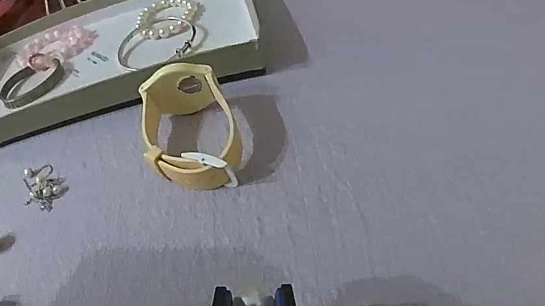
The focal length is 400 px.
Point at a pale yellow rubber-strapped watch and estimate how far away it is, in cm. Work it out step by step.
Location: (180, 90)
Edge pixels: (142, 130), (235, 122)
Apparent size = sqrt((235 - 142)^2 + (130 - 122)^2) = 93 px
Actual size: about 5.6 cm
Depth = focal length * actual size / apparent size = 400 * 5.6 / 93 = 24.1 cm
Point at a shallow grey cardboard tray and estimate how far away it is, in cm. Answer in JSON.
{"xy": [238, 61], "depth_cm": 25.6}
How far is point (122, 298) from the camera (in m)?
0.180
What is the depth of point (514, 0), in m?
0.308
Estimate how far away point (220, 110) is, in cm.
25.2
